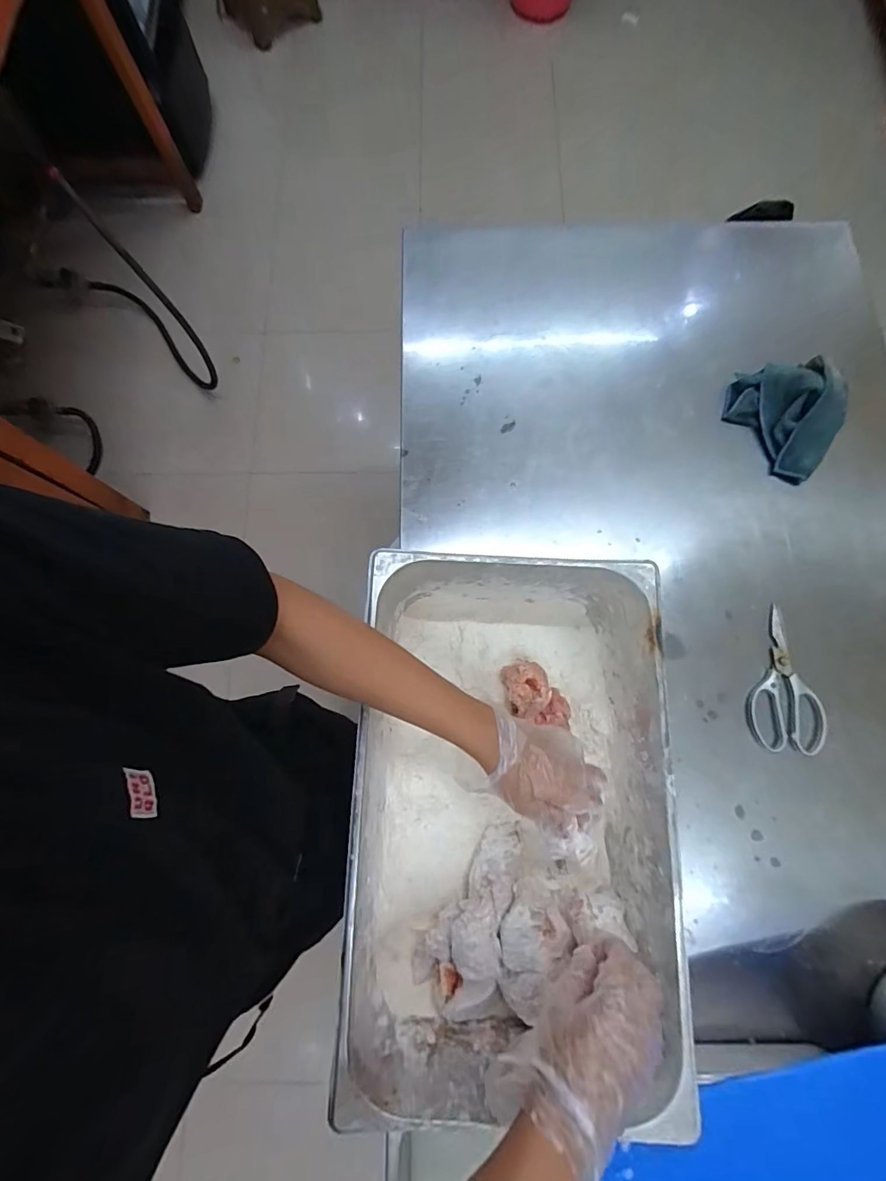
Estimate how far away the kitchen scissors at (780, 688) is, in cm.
61.5
